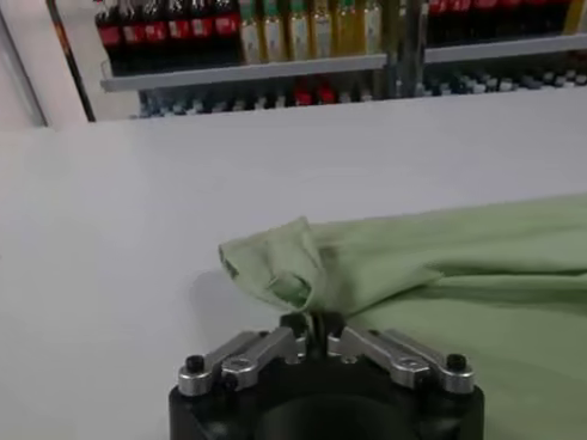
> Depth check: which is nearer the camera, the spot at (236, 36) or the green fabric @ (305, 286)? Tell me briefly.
Going with the green fabric @ (305, 286).
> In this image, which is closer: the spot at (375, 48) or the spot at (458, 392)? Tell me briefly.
The spot at (458, 392) is nearer the lens.
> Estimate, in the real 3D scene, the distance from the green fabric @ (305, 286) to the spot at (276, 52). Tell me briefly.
About 1104 millimeters.
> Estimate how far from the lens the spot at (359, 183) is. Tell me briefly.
388 millimeters from the camera.
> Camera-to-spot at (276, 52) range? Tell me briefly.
About 1208 millimeters.
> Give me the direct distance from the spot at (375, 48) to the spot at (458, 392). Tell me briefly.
That's roughly 1208 millimeters.
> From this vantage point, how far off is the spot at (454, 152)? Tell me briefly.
Depth: 426 millimeters.
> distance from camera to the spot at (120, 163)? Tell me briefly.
Around 474 millimeters.
